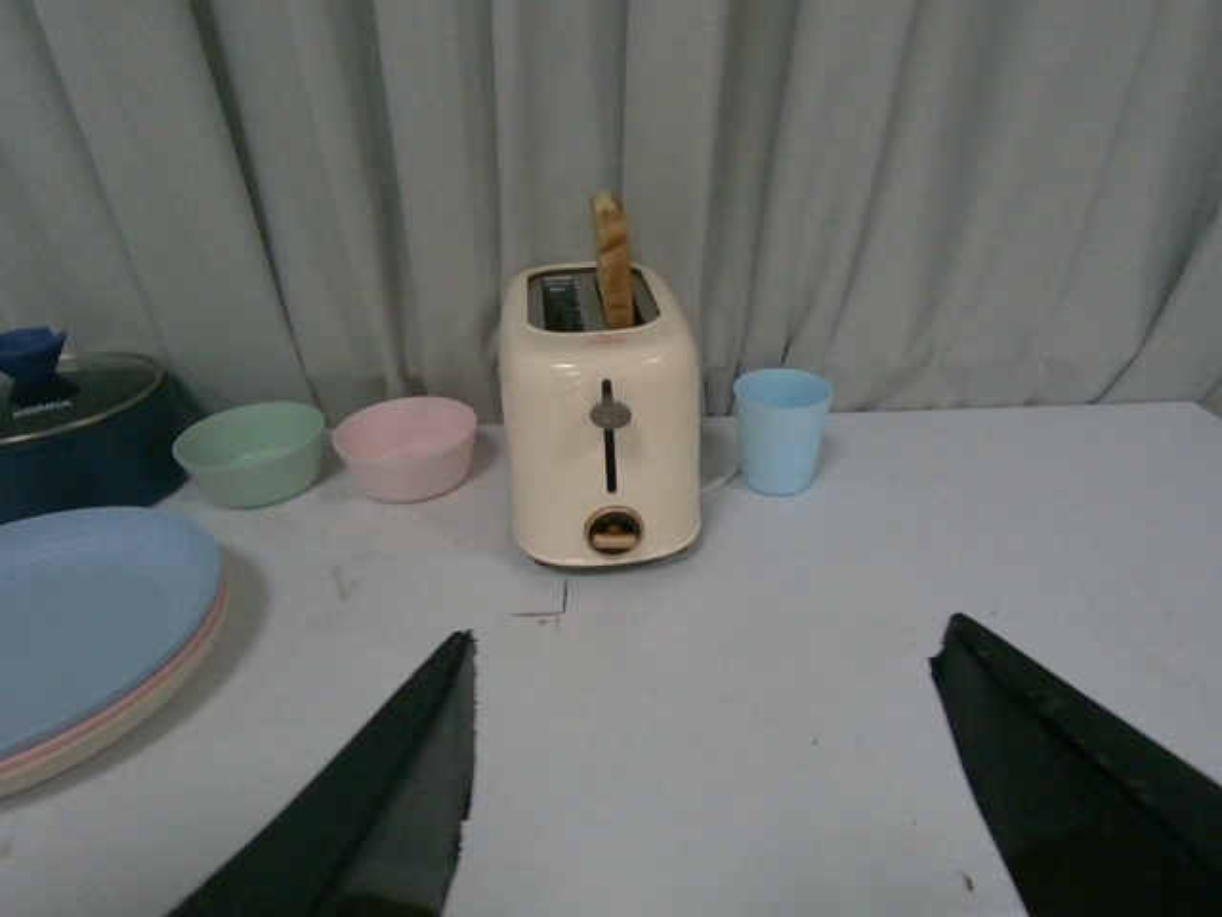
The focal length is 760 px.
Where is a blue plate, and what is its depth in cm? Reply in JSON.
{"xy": [107, 591], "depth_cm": 51.2}
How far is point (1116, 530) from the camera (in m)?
0.57
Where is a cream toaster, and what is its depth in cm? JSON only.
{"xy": [600, 402], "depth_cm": 46.2}
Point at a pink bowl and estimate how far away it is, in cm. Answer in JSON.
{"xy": [413, 463], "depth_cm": 59.0}
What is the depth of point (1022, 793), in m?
0.08
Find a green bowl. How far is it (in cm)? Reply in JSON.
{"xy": [277, 463], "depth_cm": 60.0}
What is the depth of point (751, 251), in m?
0.64
